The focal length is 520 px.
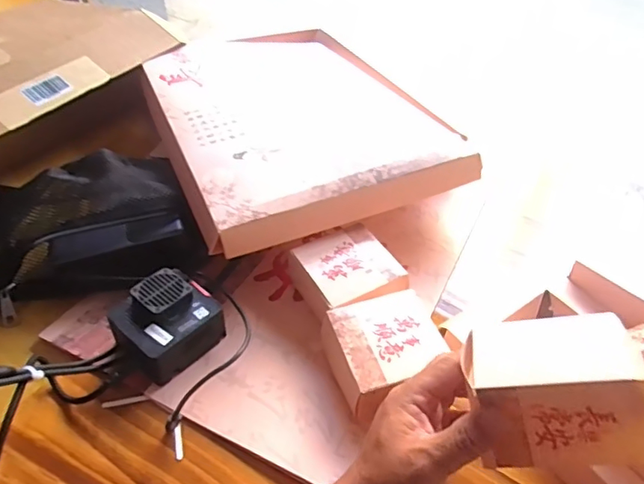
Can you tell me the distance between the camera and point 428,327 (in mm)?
446

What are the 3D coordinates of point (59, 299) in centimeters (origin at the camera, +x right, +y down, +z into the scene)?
(-26.7, 5.8, 54.0)

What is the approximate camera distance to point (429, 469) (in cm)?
30.0

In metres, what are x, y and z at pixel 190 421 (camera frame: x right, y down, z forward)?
(-0.109, 0.148, 0.435)

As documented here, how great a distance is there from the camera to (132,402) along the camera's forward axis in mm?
453

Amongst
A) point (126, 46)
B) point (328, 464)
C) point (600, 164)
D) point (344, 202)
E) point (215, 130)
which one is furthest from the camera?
point (600, 164)

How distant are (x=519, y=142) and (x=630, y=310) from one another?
2.062 meters

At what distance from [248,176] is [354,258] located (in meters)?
0.137

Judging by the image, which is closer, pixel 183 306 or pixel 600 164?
pixel 183 306

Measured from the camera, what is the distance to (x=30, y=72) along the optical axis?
24.95 inches

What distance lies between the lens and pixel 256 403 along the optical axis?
44.9 centimetres

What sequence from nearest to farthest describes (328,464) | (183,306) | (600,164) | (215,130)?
(328,464) → (183,306) → (215,130) → (600,164)

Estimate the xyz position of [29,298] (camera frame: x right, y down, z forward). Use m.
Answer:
(-0.292, 0.056, 0.530)

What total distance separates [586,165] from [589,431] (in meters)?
2.290

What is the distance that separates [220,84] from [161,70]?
8.6cm

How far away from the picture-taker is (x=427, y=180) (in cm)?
55.2

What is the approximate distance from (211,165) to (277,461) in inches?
11.58

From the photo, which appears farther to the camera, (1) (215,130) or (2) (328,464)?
(1) (215,130)

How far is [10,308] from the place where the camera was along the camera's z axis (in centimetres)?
52.3

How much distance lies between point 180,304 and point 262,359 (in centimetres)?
9.0

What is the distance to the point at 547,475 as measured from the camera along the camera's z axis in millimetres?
407

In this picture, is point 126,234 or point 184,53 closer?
point 126,234

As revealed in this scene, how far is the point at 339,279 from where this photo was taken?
48.5 cm
